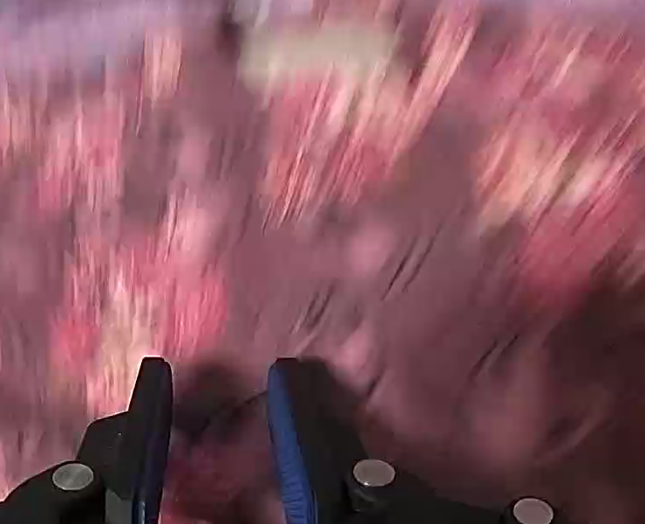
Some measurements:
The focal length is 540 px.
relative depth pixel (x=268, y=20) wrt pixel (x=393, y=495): 5 inches
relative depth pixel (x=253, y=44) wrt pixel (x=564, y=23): 1 inch
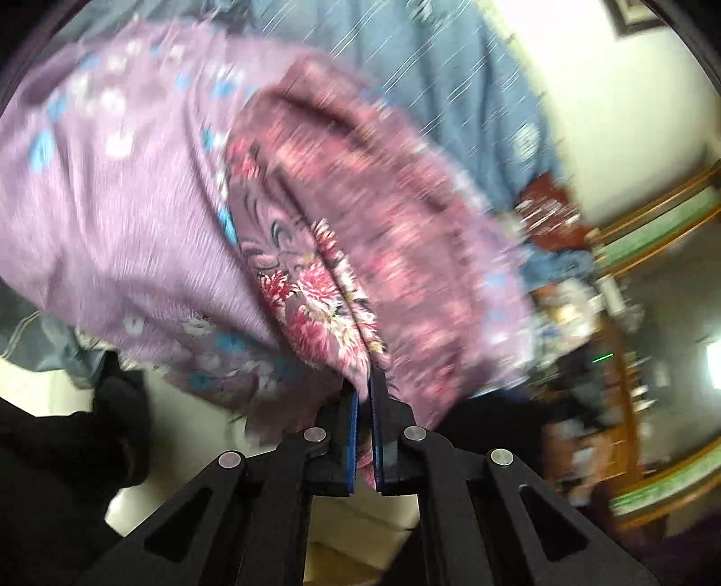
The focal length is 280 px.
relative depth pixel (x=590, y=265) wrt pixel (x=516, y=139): 12 inches
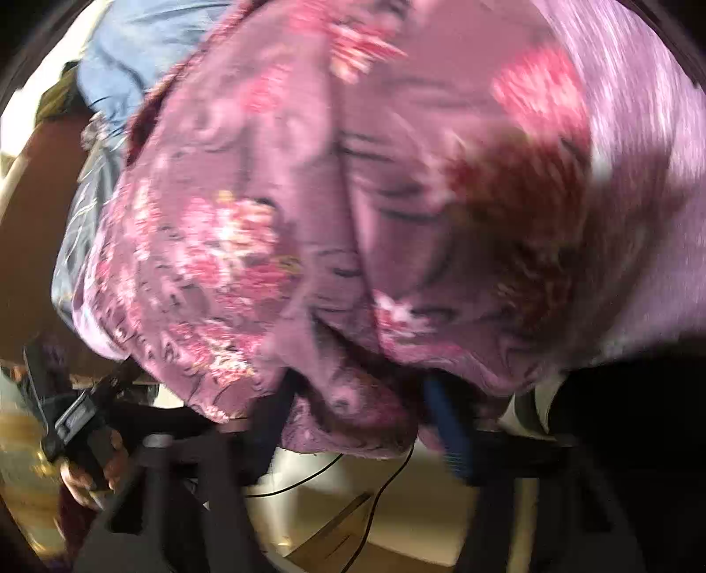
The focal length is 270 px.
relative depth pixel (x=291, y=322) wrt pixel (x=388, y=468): -13 inches
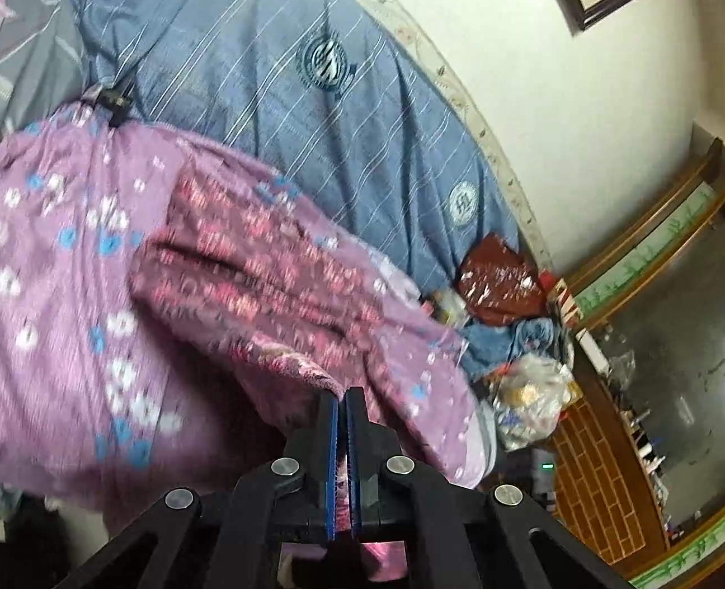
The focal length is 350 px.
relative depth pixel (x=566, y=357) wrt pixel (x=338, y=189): 18 inches
